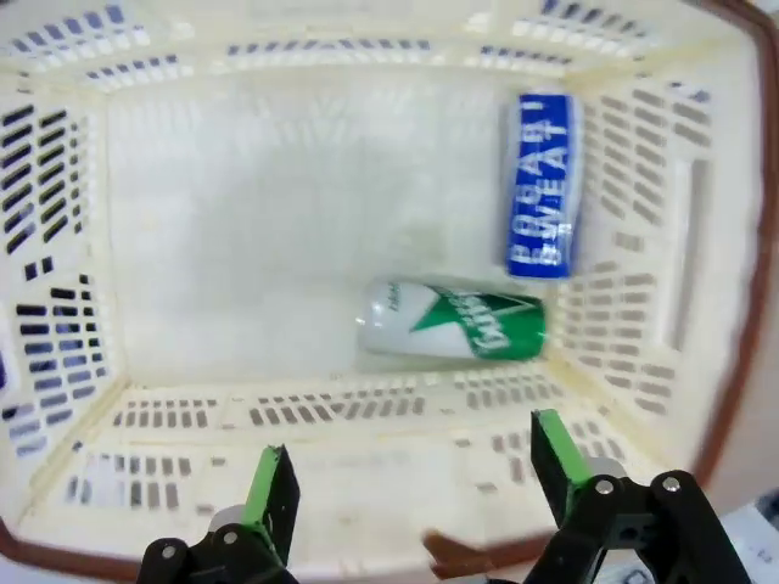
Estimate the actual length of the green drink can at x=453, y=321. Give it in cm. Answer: Approximately 13.1 centimeters
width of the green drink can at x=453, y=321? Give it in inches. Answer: Approximately 1.9 inches
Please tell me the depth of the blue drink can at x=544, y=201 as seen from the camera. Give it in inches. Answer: Approximately 11.0 inches
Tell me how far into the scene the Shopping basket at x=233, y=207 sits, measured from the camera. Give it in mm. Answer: Approximately 297 millimeters
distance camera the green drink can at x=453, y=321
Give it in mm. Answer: Approximately 297 millimeters
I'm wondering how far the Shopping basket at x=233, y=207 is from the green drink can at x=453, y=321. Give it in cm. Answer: Approximately 17.5 centimeters
